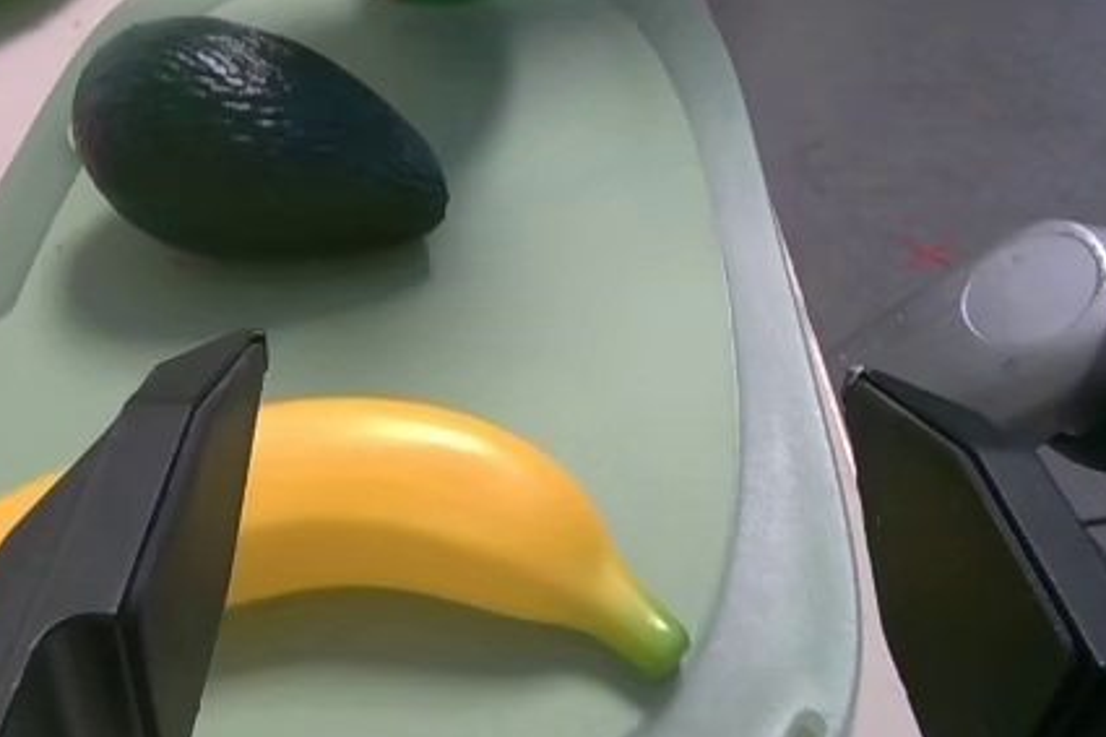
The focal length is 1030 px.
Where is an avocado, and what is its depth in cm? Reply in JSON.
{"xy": [219, 134], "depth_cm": 24.5}
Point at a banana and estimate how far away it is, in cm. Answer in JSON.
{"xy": [370, 490], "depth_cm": 18.7}
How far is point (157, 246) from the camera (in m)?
0.279
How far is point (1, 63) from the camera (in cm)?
34.5
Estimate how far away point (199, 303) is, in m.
0.264
